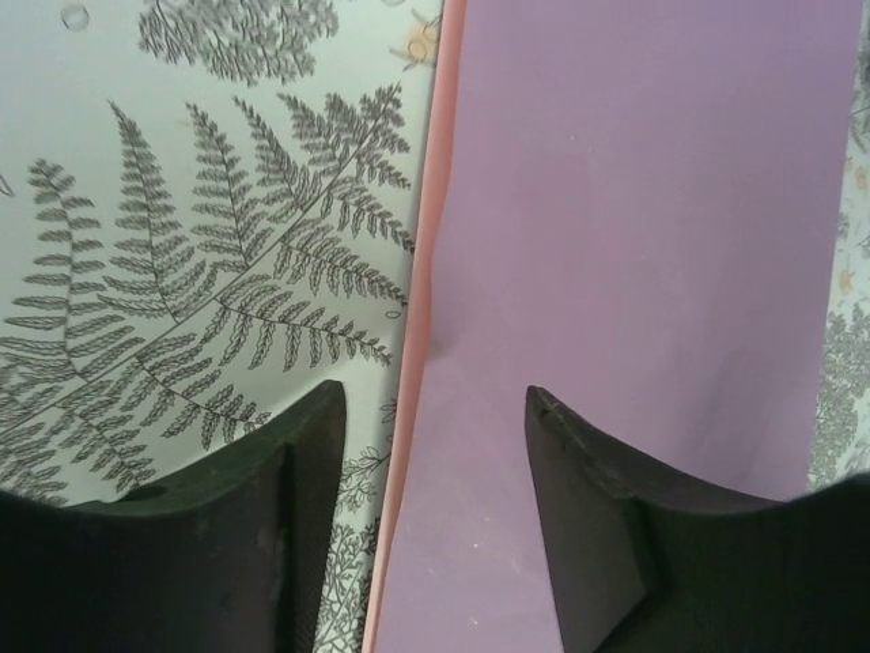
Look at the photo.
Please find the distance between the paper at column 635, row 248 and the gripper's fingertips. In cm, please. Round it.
12 cm
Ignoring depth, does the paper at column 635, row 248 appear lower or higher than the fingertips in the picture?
higher
